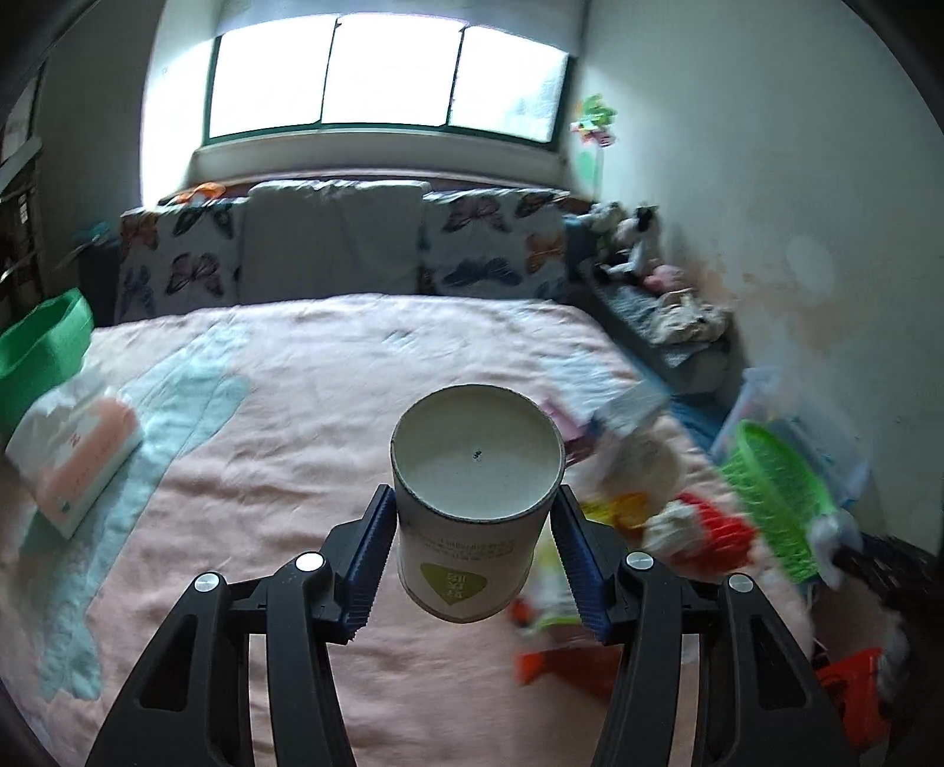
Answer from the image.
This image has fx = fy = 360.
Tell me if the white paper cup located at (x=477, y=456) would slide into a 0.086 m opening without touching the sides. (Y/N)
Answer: Y
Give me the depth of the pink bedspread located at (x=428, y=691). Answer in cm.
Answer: around 16.9 cm
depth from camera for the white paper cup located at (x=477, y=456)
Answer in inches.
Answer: around 4.1 in
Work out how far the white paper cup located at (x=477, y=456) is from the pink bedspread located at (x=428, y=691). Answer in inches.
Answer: around 6.9 in
